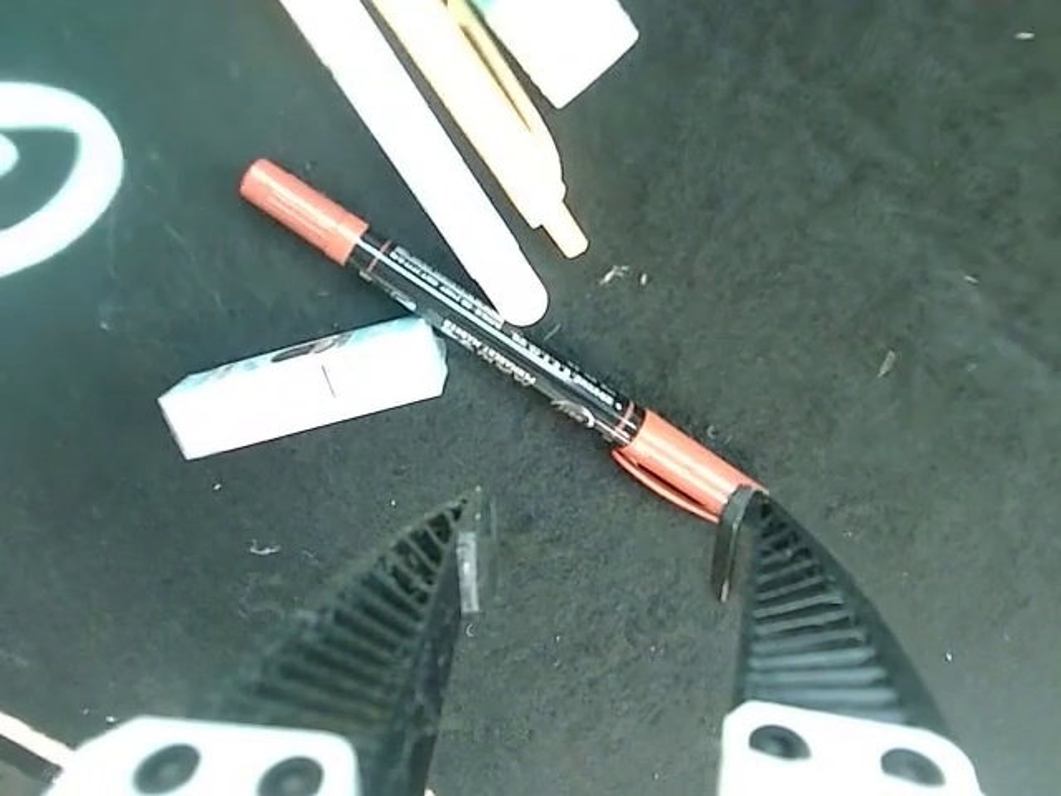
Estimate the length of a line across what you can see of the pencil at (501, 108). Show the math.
Real size ≈ 1.6 cm
Endpoints: (465, 134), (525, 92)
Size in the image = √((525 − 465)² + (134 − 92)²) = 73 px
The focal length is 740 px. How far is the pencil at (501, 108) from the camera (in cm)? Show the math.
Depth = focal length × real size ÷ size in the image = 740 × 1.6 ÷ 73 = 16.2 cm
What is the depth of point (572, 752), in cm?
23.0
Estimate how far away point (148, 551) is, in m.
0.20
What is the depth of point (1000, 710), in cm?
23.0
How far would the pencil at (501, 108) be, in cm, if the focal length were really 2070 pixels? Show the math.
Depth = focal length × real size ÷ size in the image = 2070 × 1.6 ÷ 73 = 45.4 cm
